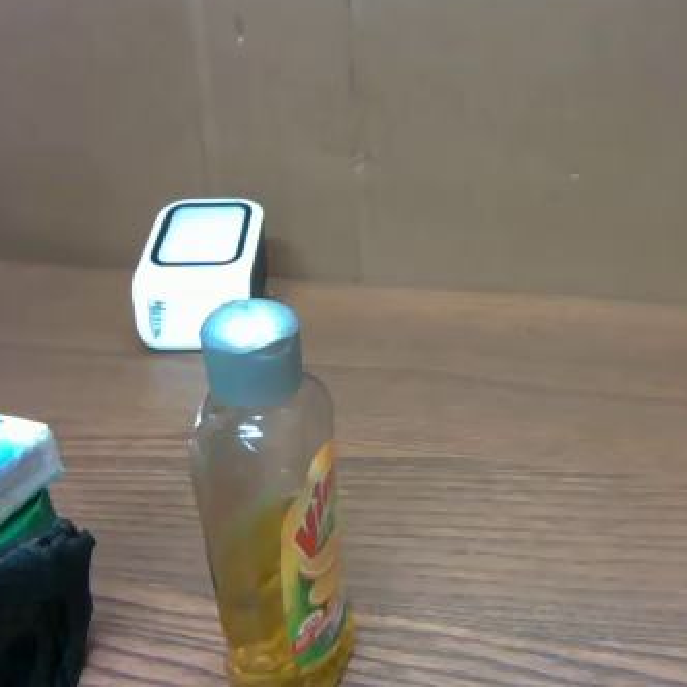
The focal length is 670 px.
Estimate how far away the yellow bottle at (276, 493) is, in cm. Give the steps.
Real span ≈ 4.6 cm
Edge pixels: (197, 502), (335, 488)
Apparent span = √((335 - 197)² + (502 - 488)²) = 139 px
Distance = focal length · real span / apparent span = 670 · 4.6 / 139 = 22.2 cm
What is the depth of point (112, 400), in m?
0.462
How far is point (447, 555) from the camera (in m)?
0.337
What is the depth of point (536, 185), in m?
0.591
